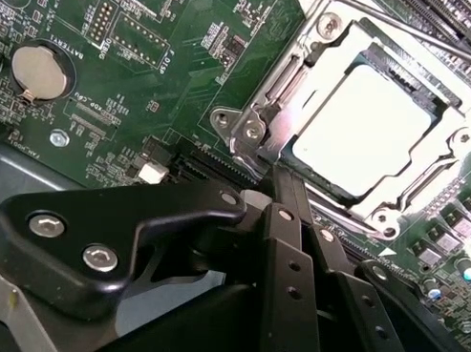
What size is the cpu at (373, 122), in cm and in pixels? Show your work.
Actual span ≈ 4.4 cm
Opposite edges: (329, 181), (400, 88)
Span in the image = √((400 - 329)² + (181 - 88)²) = 117 px
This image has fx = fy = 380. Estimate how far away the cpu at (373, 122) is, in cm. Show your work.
Depth = focal length × actual span / span in the image = 380 × 4.4 / 117 = 14.3 cm
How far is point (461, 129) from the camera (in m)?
0.145
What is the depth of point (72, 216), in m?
0.078
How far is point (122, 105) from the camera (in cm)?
15.2
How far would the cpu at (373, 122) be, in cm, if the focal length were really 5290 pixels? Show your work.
Depth = focal length × actual span / span in the image = 5290 × 4.4 / 117 = 198.9 cm
